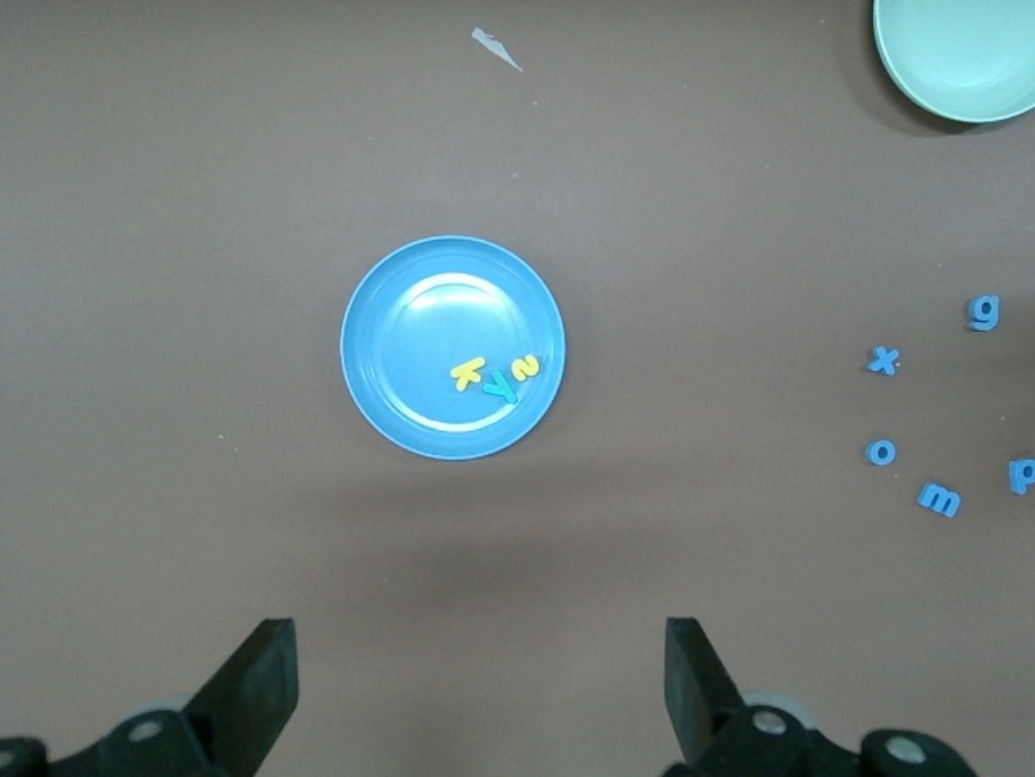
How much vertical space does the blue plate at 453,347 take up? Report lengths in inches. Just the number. 0.8
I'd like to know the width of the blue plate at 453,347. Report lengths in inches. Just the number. 7.8
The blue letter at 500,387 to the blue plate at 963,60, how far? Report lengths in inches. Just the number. 20.3
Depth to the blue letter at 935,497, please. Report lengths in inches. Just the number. 23.9
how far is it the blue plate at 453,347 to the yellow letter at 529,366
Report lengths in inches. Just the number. 2.8
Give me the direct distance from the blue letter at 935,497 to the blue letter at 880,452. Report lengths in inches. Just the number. 2.9
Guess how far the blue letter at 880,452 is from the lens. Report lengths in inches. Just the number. 23.7
